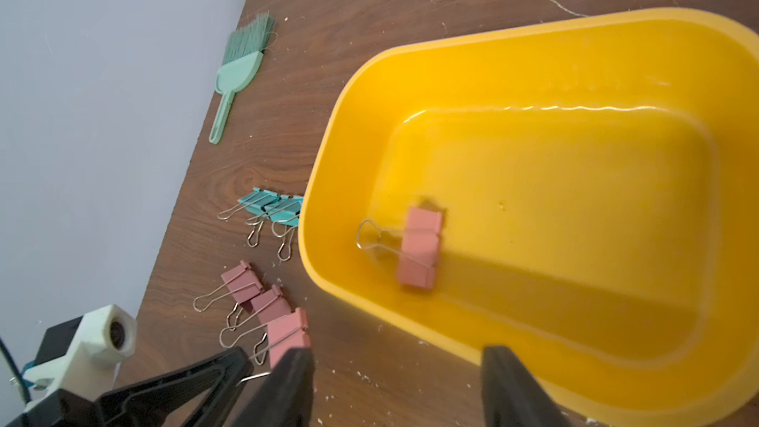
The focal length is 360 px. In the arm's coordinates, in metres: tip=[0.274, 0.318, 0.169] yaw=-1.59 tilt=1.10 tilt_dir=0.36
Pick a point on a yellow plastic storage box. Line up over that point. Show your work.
Yellow plastic storage box: pixel (545, 72)
Spot straight below the gripper: (537, 379)
Offset right in the picture ≈ 0.046 m
Offset up in the picture ≈ 0.153 m
Picture right, in the arm's axes = (cos(yaw), sin(yaw)) = (cos(-1.59), sin(-1.59)) = (-0.019, -1.000)
Picture up, in the arm's axes = (-sin(yaw), cos(yaw)) = (1.000, -0.019)
Move = offset right × picture right + offset up × picture up = 0.046 × (-0.019, -1.000) + 0.153 × (1.000, -0.019) = (0.152, -0.049) m
New position = tip + move = (0.274, 0.318) + (0.152, -0.049) = (0.426, 0.269) m
Distance to move = √(0.152² + (-0.049)²) = 0.160 m
Lined up to begin with (within 0.02 m)? 0.160 ≥ 0.02, so no
